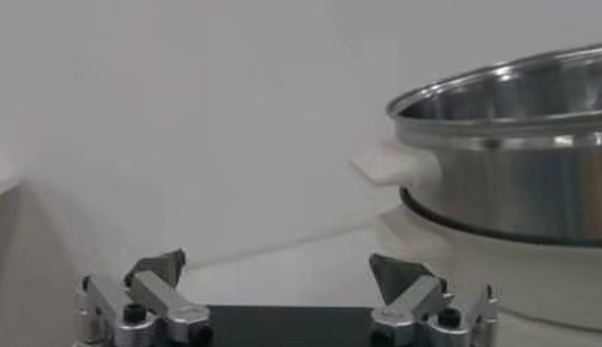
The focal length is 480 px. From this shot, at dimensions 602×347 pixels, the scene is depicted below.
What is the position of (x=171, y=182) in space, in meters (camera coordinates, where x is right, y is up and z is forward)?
(-0.191, -0.013, 0.693)

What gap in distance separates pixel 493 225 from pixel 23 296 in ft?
2.329

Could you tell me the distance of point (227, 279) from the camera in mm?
661

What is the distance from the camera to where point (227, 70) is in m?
0.659

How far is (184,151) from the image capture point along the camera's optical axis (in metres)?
0.684

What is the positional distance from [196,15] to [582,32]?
538 mm

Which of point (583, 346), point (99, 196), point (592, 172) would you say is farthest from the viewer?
point (99, 196)

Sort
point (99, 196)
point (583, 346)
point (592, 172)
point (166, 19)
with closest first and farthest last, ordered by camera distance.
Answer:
point (592, 172), point (583, 346), point (166, 19), point (99, 196)

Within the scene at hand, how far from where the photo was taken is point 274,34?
2.138ft

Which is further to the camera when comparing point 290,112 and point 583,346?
point 290,112

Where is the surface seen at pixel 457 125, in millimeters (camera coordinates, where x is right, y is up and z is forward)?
(98, 30, 308)

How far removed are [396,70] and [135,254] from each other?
473 millimetres

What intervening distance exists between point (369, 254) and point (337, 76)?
24.7 centimetres

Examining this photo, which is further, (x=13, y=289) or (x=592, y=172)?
(x=13, y=289)

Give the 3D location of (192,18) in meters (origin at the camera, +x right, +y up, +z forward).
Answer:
(-0.150, 0.214, 0.638)

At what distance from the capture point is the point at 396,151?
0.365 m

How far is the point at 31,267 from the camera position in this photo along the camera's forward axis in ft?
2.339

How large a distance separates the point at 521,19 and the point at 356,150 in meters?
0.290

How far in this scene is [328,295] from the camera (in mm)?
571

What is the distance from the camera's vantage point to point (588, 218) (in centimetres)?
27.7

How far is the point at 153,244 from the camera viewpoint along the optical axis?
71.6 cm

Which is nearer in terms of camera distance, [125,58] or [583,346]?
[583,346]

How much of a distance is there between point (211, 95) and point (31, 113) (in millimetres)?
264
